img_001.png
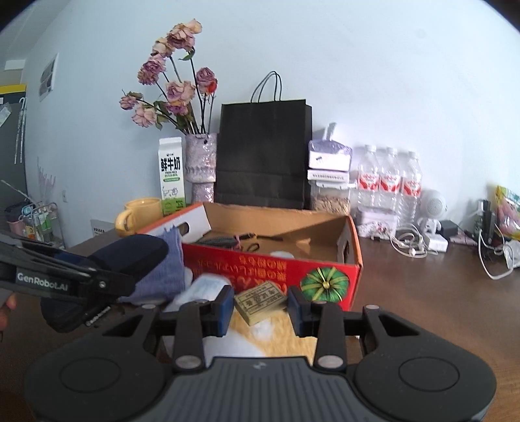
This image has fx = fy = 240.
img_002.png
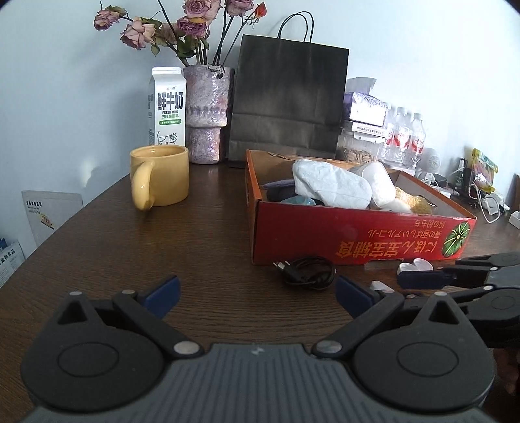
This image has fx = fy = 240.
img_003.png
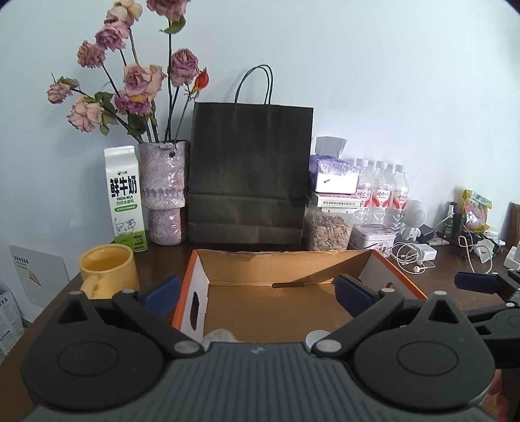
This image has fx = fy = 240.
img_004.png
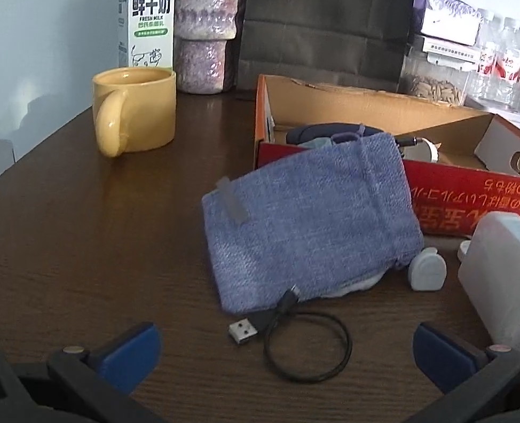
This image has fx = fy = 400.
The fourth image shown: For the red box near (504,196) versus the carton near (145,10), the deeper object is the carton.
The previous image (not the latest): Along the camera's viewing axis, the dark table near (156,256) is 19.4 in out.
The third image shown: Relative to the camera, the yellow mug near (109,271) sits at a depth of 11.4 in.
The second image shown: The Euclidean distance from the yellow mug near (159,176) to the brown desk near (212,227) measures 4.3 in.
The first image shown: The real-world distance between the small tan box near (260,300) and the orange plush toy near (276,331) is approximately 2.3 in.
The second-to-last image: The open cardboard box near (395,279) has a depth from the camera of 13.5 in.
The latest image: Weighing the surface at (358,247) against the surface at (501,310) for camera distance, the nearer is the surface at (501,310).
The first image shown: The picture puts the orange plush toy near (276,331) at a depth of 7.2 in.
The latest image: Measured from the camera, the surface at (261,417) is 6.8 in away.
